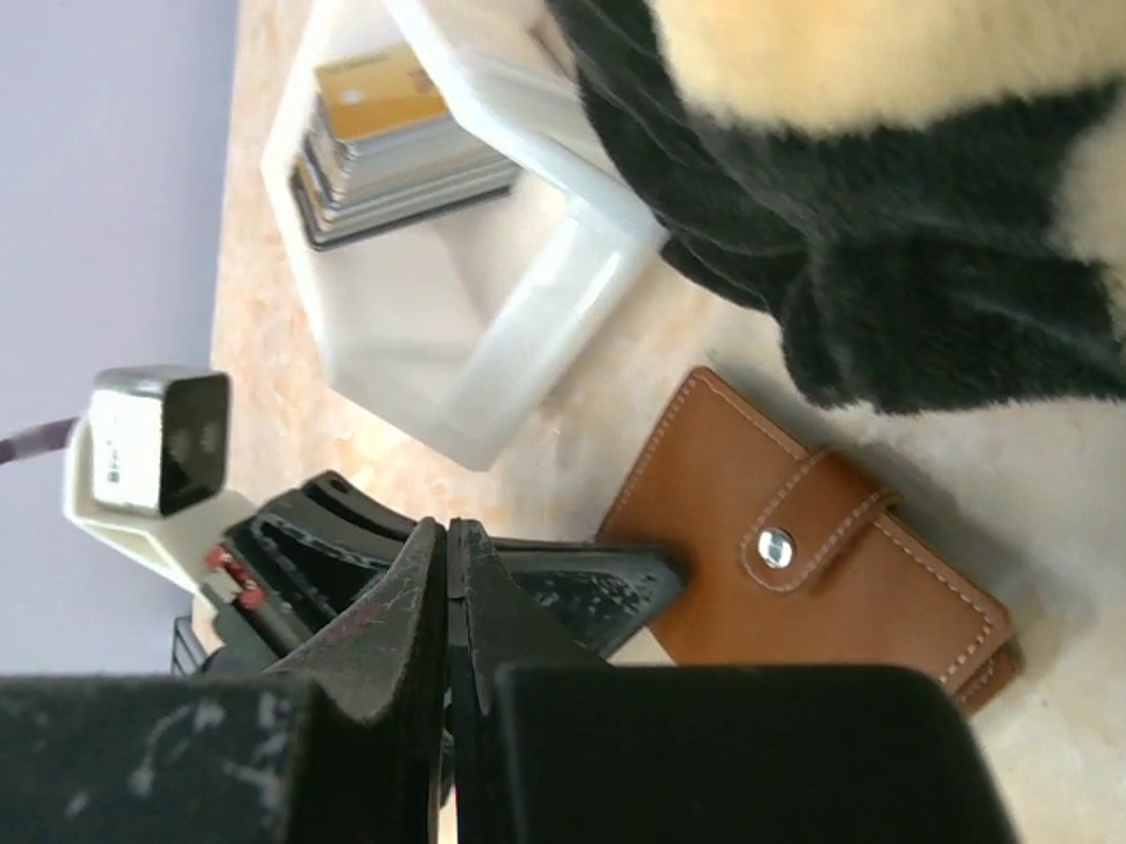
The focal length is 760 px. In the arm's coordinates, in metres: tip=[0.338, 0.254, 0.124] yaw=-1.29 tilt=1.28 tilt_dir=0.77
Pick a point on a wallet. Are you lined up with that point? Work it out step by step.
Wallet: pixel (817, 584)
Where the gripper would land if lowered vertically: (749, 533)
Error right in the image ≈ 0.016 m
Error up in the image ≈ -0.013 m
Image right, in the arm's axes = (cos(yaw), sin(yaw)) = (cos(-1.29), sin(-1.29)) = (0.277, -0.961)
Image up, in the arm's axes = (-sin(yaw), cos(yaw)) = (0.961, 0.277)
Move = error right × image right + error up × image up = 0.016 × (0.277, -0.961) + (-0.013) × (0.961, 0.277) = (-0.008, -0.019) m
Target = tip + move = (0.338, 0.254) + (-0.008, -0.019) = (0.330, 0.235) m
Distance to move = √((-0.008)² + (-0.019)²) = 0.021 m
Lined up (within 0.02 m)? 0.021 ≥ 0.02, so no
